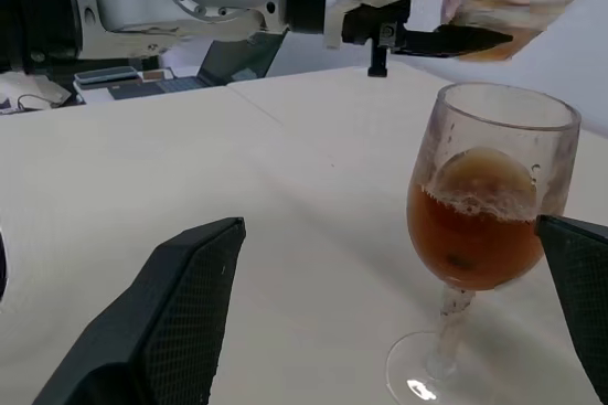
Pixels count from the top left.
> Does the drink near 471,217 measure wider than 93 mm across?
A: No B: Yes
A
